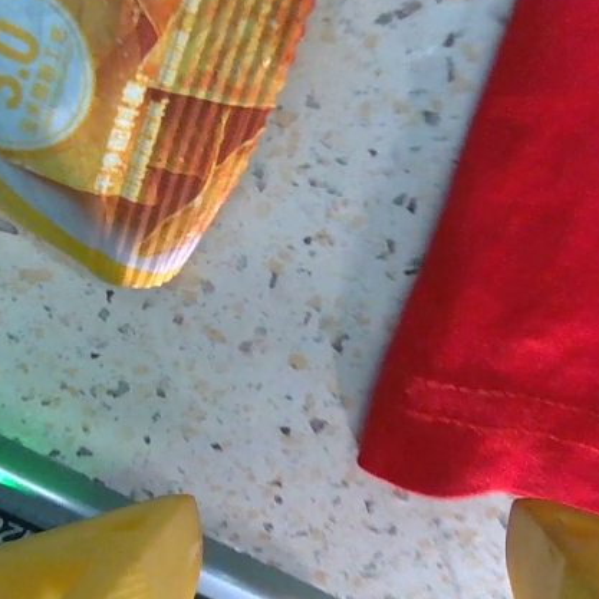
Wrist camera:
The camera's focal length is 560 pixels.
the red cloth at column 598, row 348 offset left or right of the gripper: Right: 4 cm.
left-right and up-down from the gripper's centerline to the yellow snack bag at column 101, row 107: Left: 3 cm / up: 6 cm.
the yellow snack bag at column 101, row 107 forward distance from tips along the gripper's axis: 1 cm.
